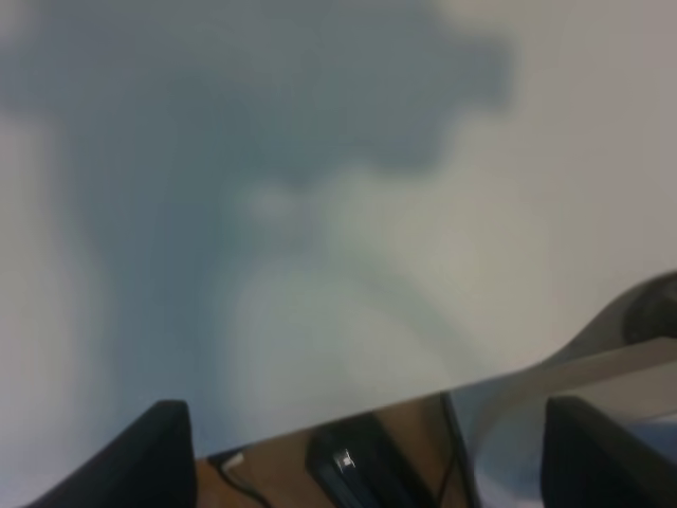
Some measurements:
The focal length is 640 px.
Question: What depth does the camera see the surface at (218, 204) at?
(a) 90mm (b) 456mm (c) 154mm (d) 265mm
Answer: (d)

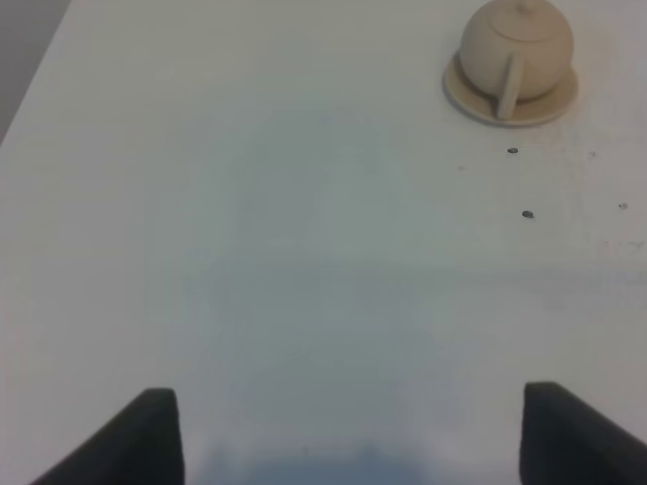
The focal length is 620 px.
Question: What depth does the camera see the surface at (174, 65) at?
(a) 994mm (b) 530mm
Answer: (b)

